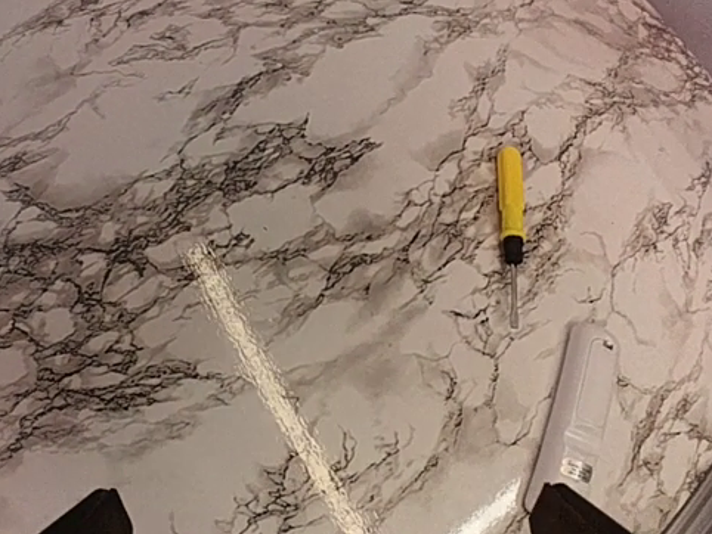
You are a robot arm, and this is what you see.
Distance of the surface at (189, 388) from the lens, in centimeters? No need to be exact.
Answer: The camera is 27 cm from the surface at (189, 388).
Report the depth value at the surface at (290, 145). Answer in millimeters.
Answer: Estimated at 346 mm.
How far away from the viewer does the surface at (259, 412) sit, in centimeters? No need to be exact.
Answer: Looks like 28 cm.
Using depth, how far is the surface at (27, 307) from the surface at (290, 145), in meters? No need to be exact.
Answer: Close to 0.21 m.
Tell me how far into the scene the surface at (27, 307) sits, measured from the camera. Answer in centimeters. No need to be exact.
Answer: Roughly 26 cm from the viewpoint.
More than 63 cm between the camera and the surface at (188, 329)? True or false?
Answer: false
